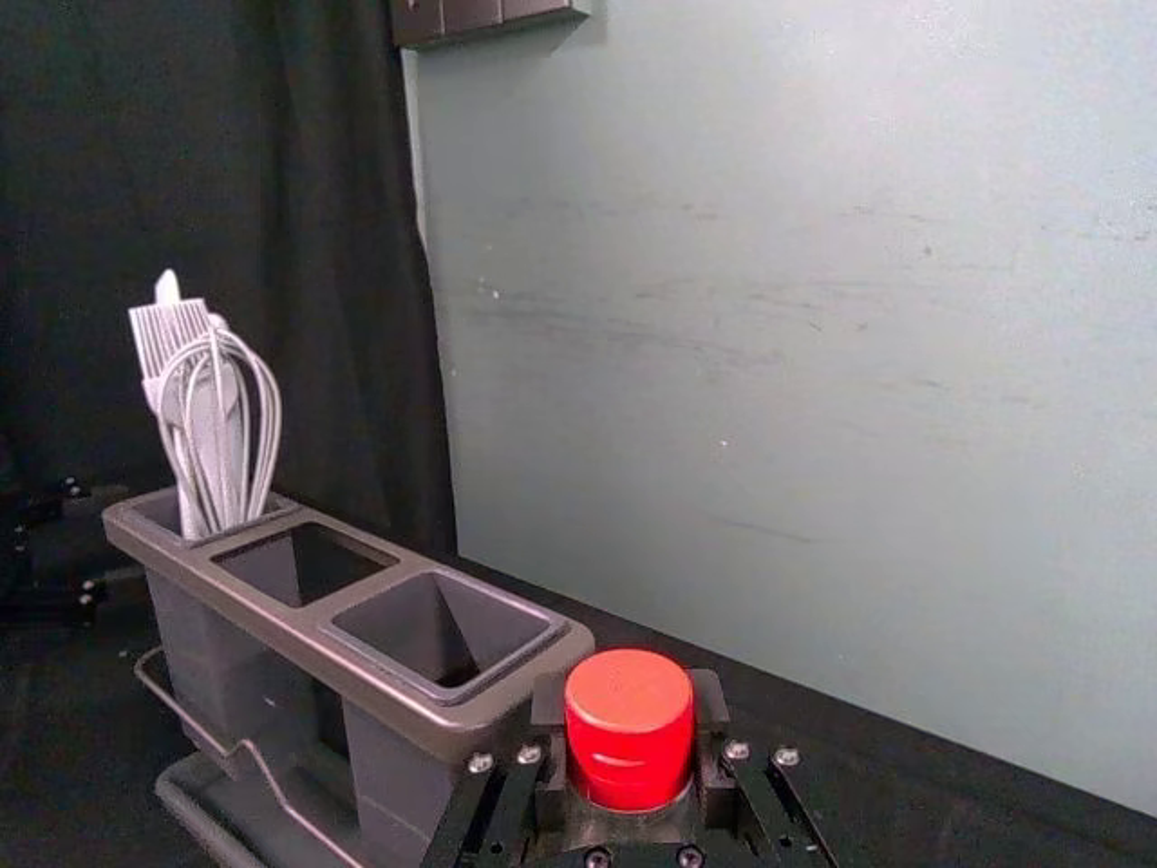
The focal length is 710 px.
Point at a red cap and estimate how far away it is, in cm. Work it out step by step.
Location: (628, 717)
Edges: (630, 648), (630, 812)
Size in the image = 812 − 648 = 164 px
Physical size ≈ 3.1 cm
Depth = focal length × physical size / size in the image = 710 × 3.1 / 164 = 13.4 cm
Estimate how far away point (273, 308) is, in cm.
88.1
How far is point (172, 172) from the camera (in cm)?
77.5
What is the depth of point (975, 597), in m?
0.654
